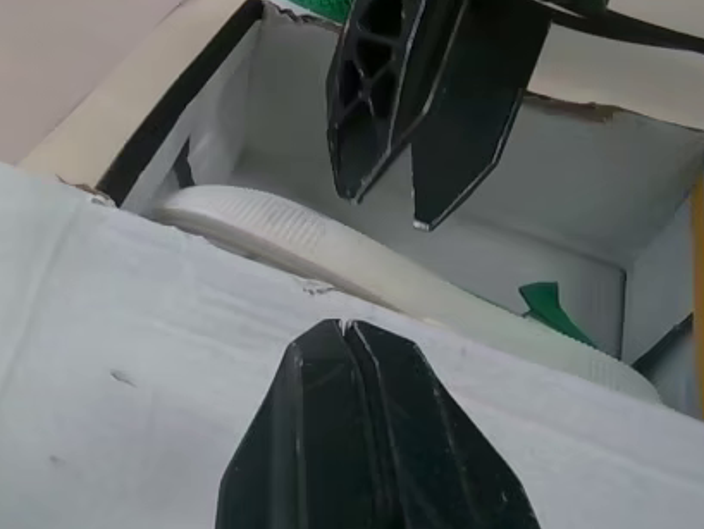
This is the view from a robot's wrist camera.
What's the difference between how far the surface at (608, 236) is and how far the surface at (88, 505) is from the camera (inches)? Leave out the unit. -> 5.0
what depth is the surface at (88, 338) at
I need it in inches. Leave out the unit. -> 5.5
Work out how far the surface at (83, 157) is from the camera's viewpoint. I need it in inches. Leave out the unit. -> 9.5
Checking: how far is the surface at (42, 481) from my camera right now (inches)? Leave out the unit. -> 5.4
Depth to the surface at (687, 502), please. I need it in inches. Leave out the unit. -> 5.3
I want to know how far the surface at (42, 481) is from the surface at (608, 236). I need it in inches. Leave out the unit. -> 8.3
